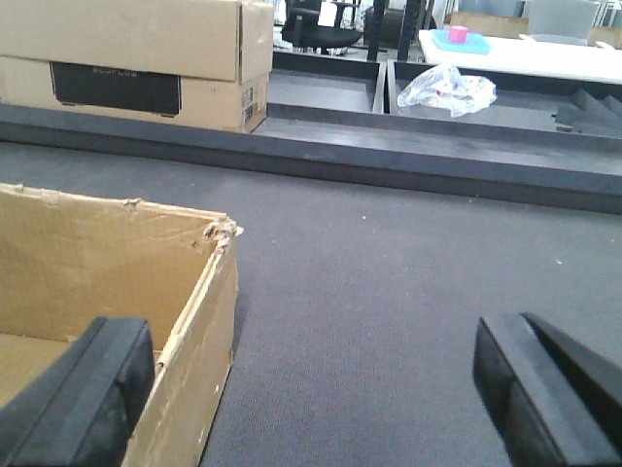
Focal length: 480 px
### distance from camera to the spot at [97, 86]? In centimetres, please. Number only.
90.4

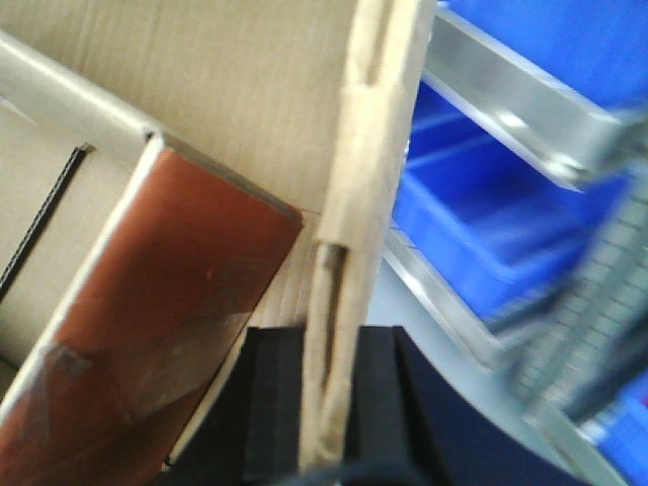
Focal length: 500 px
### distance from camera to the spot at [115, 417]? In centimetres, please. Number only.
15.9

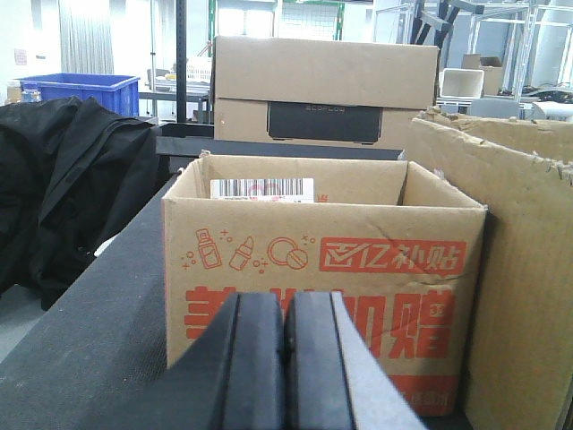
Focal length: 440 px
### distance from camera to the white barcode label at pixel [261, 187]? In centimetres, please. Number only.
40.7

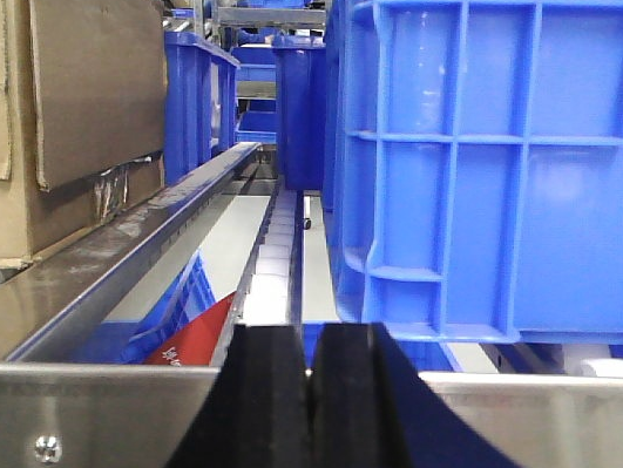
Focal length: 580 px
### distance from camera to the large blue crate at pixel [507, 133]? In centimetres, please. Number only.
23.7

